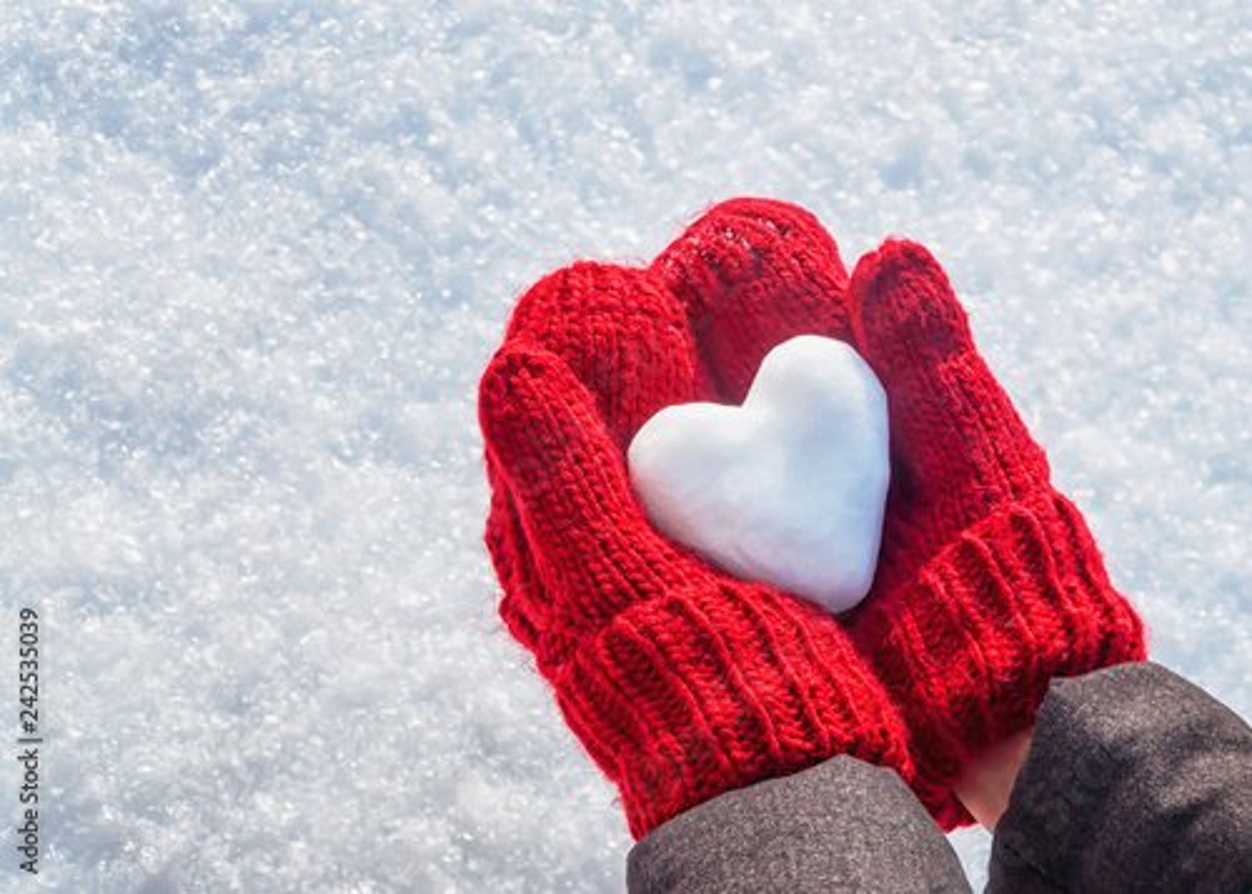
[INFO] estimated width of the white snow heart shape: 8.0 centimetres
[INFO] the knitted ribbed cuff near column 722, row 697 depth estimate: 58.7 centimetres
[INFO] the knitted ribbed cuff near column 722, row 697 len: 9.6 centimetres
